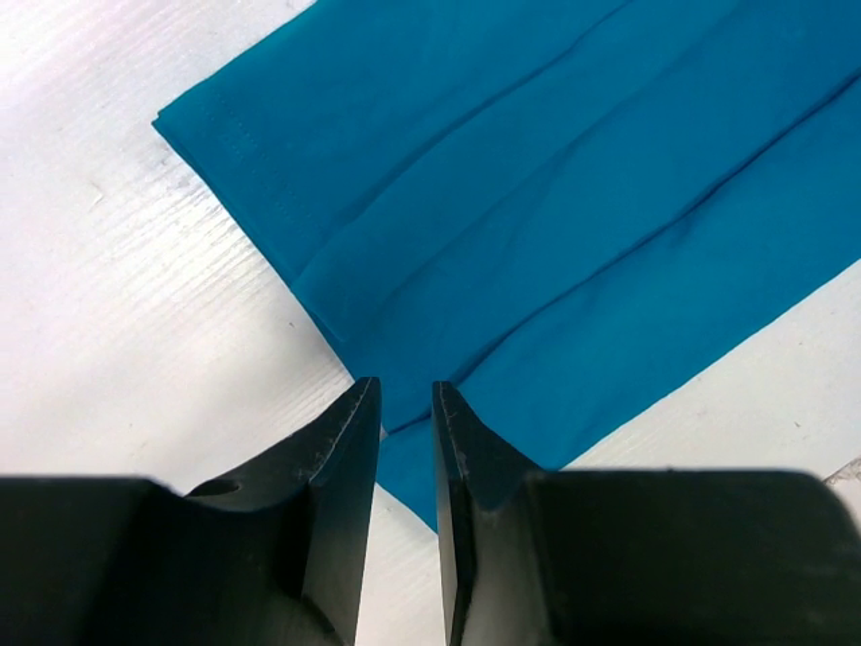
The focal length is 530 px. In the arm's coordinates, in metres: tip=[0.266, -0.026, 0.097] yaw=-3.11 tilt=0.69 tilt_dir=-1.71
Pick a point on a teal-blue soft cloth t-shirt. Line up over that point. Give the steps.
Teal-blue soft cloth t-shirt: pixel (542, 207)
Spot straight below the gripper: (387, 334)
Gap right in the picture ~ 0.066 m
Gap up in the picture ~ 0.053 m
Picture right, in the arm's axes = (cos(yaw), sin(yaw)) = (cos(-3.11), sin(-3.11)) = (-1.000, -0.032)
Picture up, in the arm's axes = (-sin(yaw), cos(yaw)) = (0.032, -1.000)
Move = gap right * picture right + gap up * picture up = 0.066 * (-1.000, -0.032) + 0.053 * (0.032, -1.000) = (-0.064, -0.055) m
New position = tip + move = (0.266, -0.026) + (-0.064, -0.055) = (0.202, -0.081) m
Length of the move = sqrt((-0.064)**2 + (-0.055)**2) = 0.084 m
Lined up before the move (within 0.02 m)? 0.084 >= 0.02, so no
